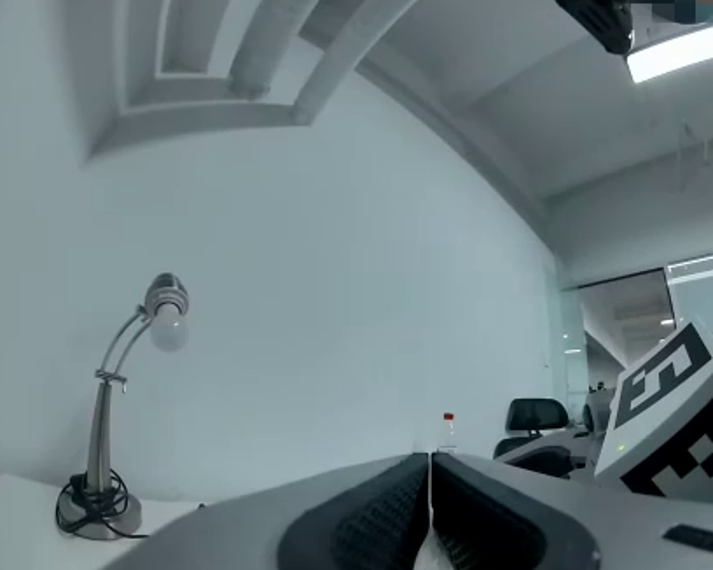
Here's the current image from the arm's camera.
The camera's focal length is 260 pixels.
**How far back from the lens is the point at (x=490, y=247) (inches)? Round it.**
Approx. 52 in

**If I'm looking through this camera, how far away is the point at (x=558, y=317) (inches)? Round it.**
Approx. 66 in

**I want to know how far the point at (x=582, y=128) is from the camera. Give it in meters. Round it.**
Approx. 1.69 m

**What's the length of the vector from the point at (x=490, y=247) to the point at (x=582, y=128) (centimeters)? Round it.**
Approx. 179 cm

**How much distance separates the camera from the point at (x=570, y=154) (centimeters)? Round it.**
Approx. 194 cm

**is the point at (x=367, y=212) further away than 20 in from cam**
Yes

